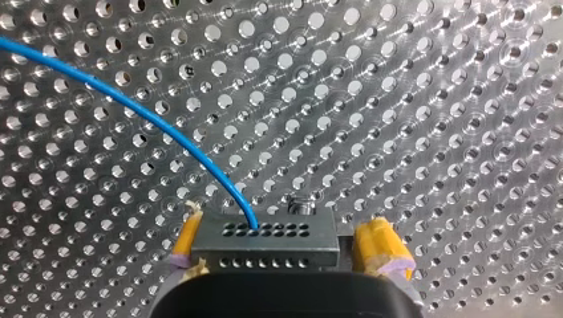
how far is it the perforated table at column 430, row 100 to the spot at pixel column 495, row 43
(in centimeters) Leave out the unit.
4.6
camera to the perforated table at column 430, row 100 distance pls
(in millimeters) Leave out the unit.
242
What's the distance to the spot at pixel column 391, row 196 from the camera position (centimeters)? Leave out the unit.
26.9
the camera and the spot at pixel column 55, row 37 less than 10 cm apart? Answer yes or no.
No.
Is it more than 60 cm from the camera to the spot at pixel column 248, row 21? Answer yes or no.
No.
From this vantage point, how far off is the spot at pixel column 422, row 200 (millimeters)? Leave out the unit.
269
